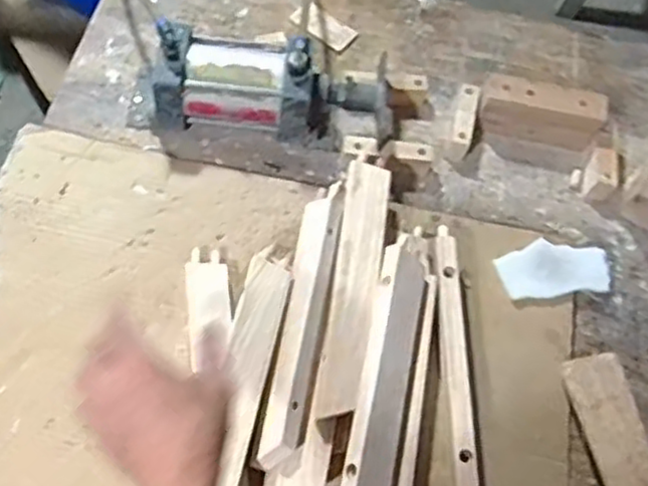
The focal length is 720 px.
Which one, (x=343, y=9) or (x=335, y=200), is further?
(x=343, y=9)

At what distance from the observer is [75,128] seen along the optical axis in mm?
890

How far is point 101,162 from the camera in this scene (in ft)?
2.83

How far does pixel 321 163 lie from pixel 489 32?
327mm

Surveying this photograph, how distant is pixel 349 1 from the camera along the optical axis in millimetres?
1051

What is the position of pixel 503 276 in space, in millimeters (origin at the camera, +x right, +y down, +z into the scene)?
(199, 37, 839)

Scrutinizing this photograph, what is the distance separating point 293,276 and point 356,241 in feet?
0.25

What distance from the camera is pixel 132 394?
500 millimetres

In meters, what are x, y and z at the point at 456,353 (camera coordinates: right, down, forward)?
(0.135, 0.114, 0.771)

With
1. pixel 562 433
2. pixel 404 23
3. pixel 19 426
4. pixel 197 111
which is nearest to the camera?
pixel 19 426

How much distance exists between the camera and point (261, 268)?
2.520ft

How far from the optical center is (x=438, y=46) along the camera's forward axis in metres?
1.02

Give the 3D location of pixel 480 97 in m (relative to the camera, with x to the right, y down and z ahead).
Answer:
(0.189, -0.177, 0.908)

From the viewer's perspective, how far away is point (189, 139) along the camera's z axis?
2.937 feet

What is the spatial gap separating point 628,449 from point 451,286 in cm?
22.3

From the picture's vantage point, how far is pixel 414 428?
2.366 feet

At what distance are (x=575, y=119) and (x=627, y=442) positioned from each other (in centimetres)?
37.4

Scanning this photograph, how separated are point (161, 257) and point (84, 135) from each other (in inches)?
7.96

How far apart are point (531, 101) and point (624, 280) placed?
23.3 centimetres

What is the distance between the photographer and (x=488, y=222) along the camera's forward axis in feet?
2.93

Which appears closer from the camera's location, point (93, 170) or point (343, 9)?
point (93, 170)

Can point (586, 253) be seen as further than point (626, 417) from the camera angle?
Yes

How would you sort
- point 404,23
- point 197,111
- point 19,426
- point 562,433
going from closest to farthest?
point 19,426 → point 562,433 → point 197,111 → point 404,23
